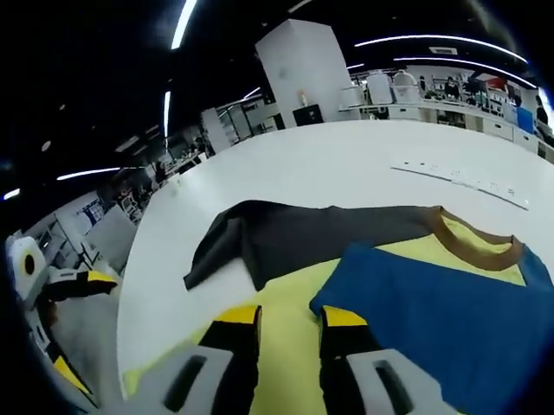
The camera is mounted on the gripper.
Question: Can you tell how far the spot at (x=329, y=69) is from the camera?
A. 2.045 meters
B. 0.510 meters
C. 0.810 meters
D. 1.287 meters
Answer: A

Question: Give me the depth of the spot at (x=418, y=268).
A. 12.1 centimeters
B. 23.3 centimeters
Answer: A

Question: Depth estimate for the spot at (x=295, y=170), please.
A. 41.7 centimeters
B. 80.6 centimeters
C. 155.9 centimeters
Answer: A

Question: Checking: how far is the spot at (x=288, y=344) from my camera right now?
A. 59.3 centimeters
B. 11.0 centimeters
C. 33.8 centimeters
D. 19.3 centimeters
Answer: B

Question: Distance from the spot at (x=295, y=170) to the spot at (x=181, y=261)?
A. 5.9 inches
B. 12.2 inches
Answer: B

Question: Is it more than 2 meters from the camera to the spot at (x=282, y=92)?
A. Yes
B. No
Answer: A

